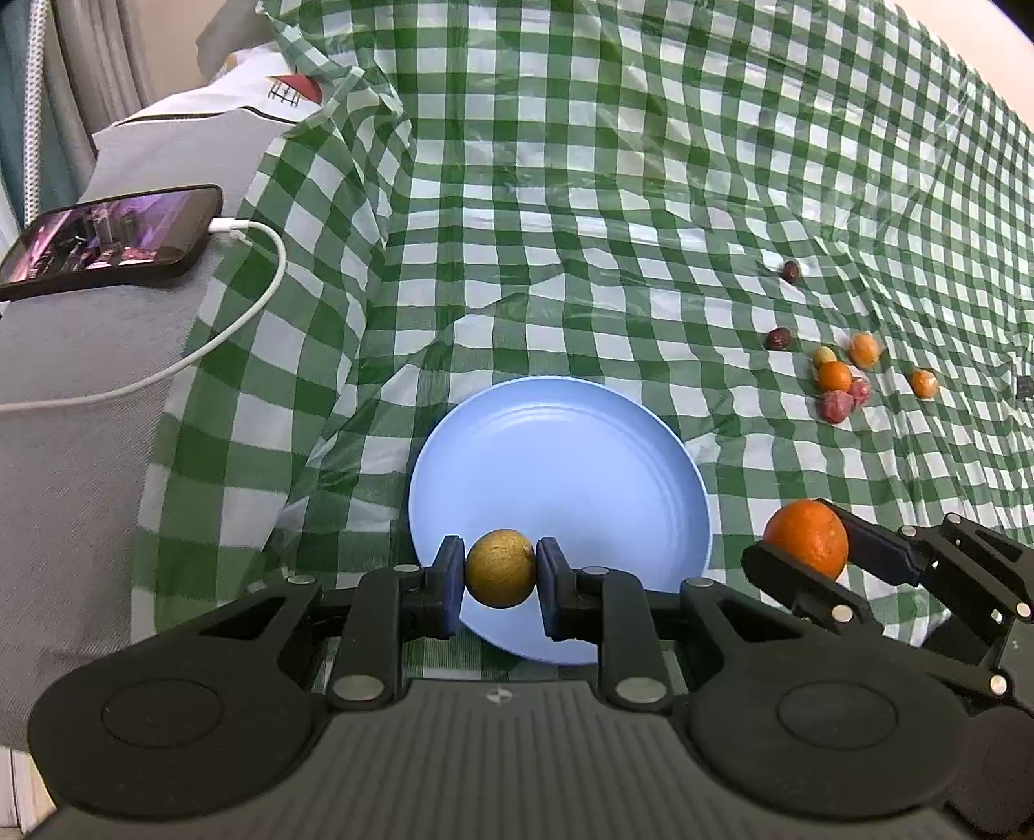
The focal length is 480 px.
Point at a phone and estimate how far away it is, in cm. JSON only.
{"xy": [141, 237], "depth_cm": 19.0}
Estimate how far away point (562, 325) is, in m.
0.41
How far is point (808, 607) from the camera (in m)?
0.12
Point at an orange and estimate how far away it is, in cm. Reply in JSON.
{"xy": [806, 529], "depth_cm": 14.4}
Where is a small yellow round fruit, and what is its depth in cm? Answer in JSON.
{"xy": [501, 561], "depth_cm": 12.7}
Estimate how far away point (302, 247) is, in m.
0.31
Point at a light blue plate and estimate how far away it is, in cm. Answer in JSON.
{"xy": [565, 459], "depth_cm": 33.4}
